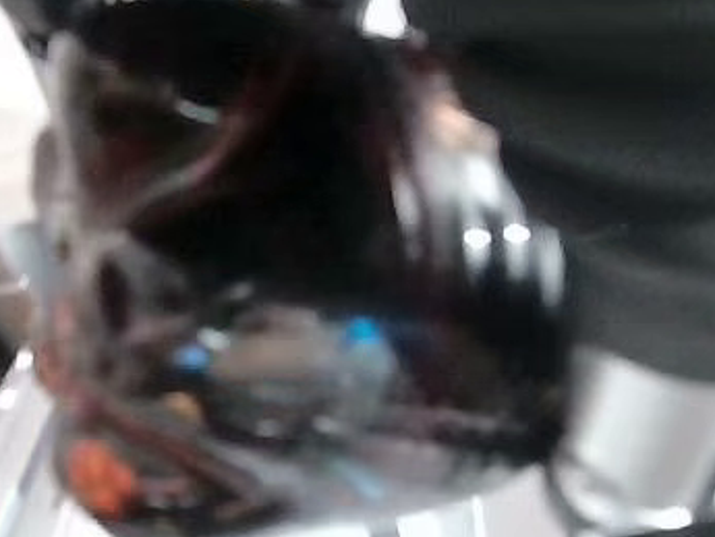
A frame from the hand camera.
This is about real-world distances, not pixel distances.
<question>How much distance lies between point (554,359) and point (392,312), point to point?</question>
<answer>26 millimeters</answer>
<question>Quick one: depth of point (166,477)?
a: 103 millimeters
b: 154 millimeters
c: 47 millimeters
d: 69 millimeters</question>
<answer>d</answer>
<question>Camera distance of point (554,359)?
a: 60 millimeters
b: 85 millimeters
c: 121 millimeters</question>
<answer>b</answer>
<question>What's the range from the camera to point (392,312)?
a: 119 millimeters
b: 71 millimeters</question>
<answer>b</answer>
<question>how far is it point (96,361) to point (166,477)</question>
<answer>15 millimeters</answer>
